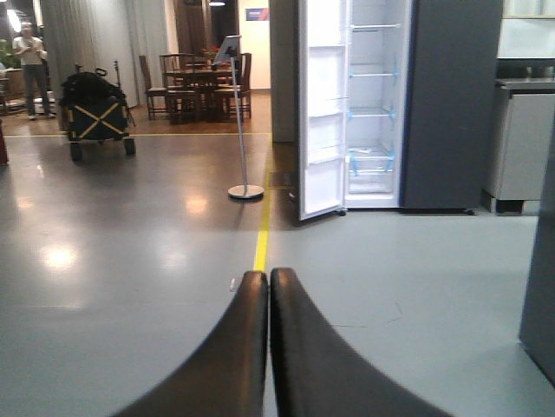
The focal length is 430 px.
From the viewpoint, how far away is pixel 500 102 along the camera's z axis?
2606mm

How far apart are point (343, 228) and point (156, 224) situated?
3.849ft

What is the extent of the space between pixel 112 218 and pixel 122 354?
4.871 ft

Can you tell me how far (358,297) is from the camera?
1833 millimetres

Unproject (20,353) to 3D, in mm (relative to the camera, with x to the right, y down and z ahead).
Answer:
(-893, 590, 1566)

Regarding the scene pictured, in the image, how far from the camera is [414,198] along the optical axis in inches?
106.22

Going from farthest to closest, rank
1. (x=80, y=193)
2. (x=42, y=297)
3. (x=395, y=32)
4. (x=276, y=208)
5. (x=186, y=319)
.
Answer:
(x=80, y=193), (x=276, y=208), (x=395, y=32), (x=42, y=297), (x=186, y=319)

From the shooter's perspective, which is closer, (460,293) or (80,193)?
(460,293)

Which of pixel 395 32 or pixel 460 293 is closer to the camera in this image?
pixel 460 293

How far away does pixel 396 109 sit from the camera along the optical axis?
2.681 m

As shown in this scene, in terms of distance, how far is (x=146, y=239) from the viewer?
8.220ft

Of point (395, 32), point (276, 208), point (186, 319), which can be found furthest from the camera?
point (276, 208)

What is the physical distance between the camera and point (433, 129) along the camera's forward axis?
256.3cm

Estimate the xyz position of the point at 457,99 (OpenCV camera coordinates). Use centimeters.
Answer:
(110.6, -52.6, 250.8)

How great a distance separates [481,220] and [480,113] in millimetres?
638

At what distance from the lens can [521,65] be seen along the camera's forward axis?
9.149 ft

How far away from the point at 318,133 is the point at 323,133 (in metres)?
0.042

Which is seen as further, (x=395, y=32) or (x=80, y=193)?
(x=80, y=193)

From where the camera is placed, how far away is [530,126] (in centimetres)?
256.8

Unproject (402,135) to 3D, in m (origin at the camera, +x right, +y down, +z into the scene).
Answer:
(0.839, -0.334, 2.656)

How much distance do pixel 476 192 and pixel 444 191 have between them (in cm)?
19.5

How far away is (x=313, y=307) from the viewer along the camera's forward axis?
0.306ft

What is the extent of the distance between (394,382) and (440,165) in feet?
9.079
